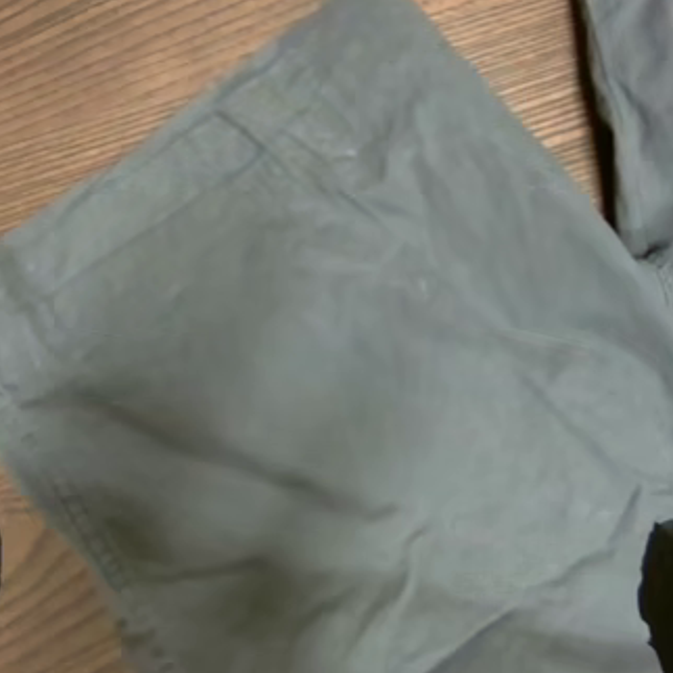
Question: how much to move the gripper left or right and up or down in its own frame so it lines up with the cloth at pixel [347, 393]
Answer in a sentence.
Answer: In the tool frame, pointing the fingers straight at the cloth at pixel [347, 393] calls for a shift of 1.1 cm right and 10.7 cm down.

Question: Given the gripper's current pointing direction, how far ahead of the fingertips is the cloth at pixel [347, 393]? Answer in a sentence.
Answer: Counting only the direction the gripper points, the cloth at pixel [347, 393] is ahead of the jaw tips by 19.9 cm.

